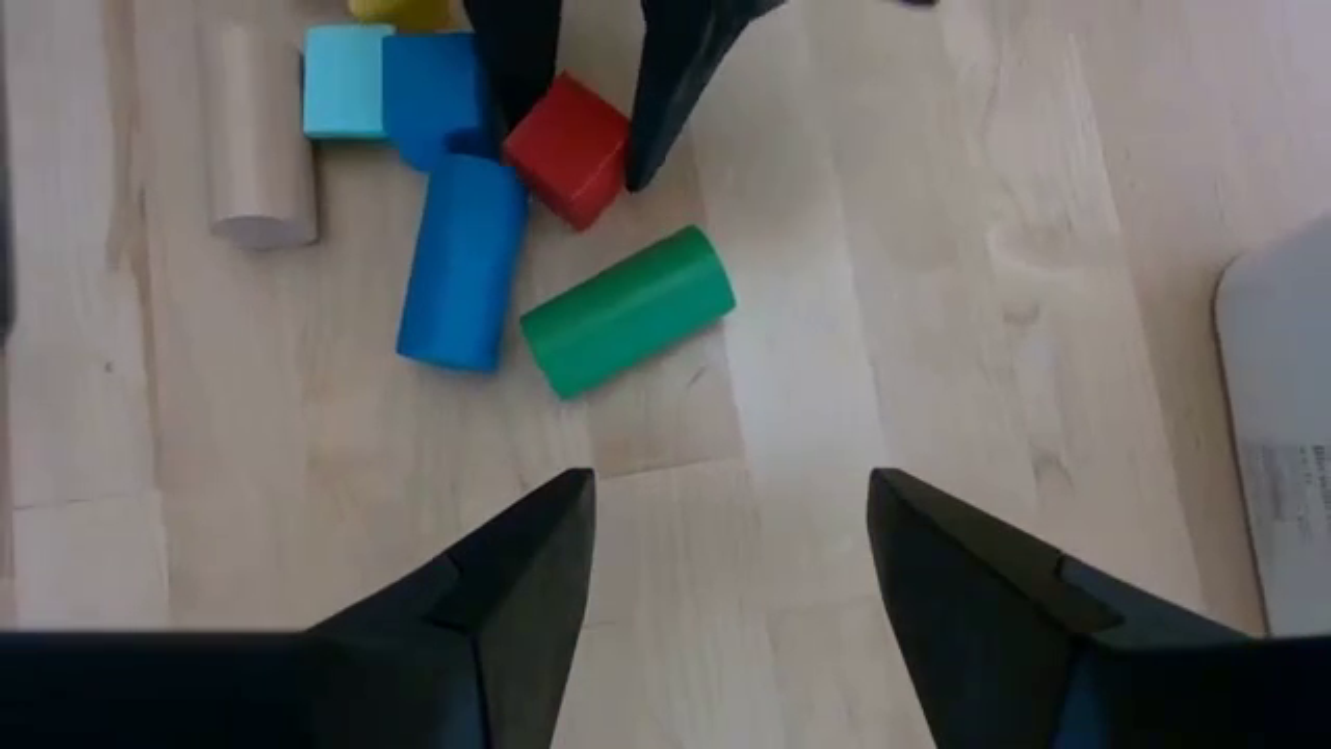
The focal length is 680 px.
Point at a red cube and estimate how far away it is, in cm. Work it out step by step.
Position in the image: (566, 144)
Edge pixels: (528, 112), (620, 190)
Apparent size = √((620 − 528)² + (190 − 112)²) = 121 px
Real size ≈ 3.6 cm
Distance = focal length × real size / apparent size = 680 × 3.6 / 121 = 20.2 cm
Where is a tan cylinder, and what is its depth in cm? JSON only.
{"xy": [261, 163], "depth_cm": 20.1}
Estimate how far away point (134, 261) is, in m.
0.224
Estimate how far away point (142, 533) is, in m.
0.214
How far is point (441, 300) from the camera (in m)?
0.196
